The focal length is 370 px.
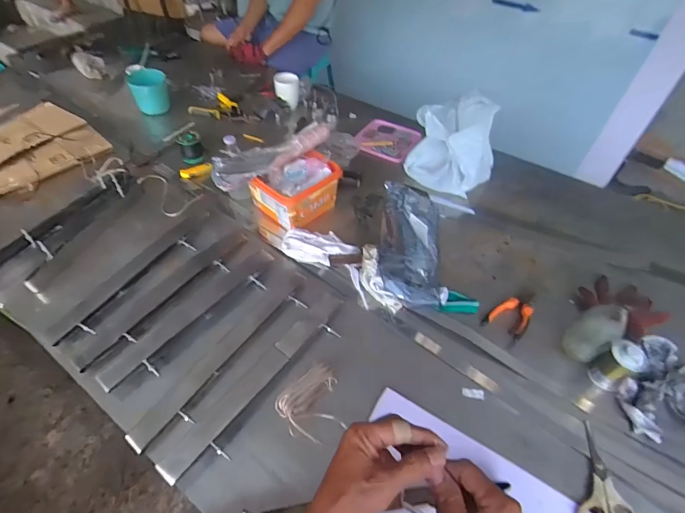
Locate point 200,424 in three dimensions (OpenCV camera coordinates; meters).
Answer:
(-0.233, 0.276, 0.605)

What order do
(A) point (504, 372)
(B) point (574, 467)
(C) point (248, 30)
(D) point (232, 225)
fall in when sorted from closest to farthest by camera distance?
(B) point (574, 467), (A) point (504, 372), (D) point (232, 225), (C) point (248, 30)

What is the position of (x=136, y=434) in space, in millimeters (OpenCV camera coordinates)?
(-337, 291, 602)

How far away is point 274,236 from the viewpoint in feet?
3.380

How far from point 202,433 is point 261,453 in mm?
101

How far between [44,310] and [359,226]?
736mm

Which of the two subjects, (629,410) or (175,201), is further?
(175,201)

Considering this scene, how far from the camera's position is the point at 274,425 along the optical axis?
619 millimetres

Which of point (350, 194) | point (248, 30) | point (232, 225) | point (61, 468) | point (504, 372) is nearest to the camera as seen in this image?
point (504, 372)

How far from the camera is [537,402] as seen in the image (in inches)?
26.33

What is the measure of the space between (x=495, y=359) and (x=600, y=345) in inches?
7.32

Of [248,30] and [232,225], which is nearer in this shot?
[232,225]

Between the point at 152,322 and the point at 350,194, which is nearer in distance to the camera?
the point at 152,322

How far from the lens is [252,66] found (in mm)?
1687

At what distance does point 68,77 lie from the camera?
1508 millimetres

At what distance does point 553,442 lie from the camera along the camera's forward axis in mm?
628

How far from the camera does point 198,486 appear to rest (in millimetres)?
565

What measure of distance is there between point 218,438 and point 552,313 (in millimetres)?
698

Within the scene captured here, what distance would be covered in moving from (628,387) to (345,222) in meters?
0.694

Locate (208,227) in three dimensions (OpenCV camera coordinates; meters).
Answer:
(-0.340, -0.075, 0.936)

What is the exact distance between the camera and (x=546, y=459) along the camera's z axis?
2.028 feet

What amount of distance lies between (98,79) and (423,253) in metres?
1.505

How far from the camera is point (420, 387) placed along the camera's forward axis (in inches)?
27.52
